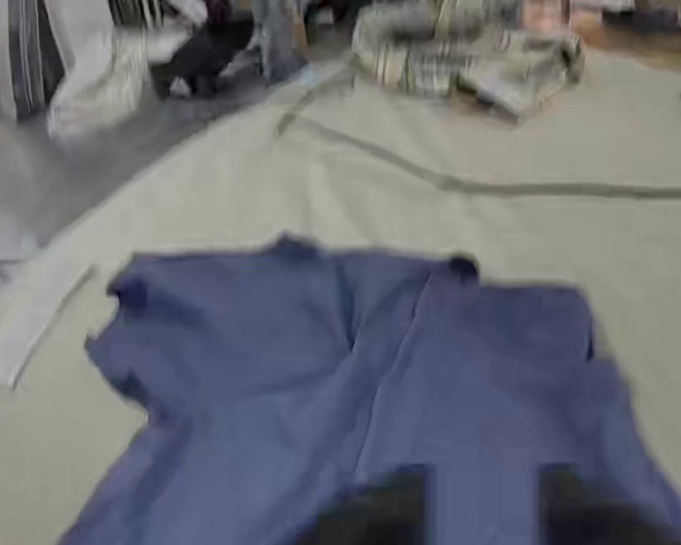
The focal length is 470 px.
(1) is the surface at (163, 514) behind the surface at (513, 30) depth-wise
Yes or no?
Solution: No
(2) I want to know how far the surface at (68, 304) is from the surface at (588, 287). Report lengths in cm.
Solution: 45.0cm
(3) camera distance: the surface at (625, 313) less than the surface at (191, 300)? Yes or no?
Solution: Yes
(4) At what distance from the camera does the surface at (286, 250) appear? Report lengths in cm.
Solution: 39.3cm
